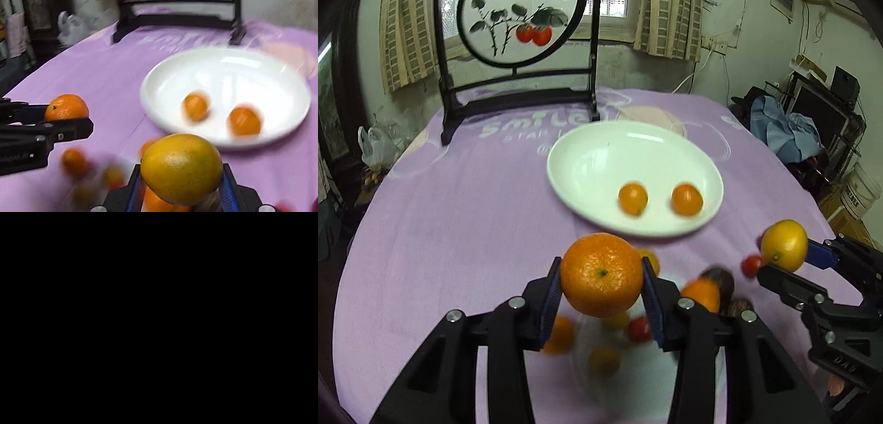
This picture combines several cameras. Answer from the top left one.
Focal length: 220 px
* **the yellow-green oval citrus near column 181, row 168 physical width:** 1.6 in
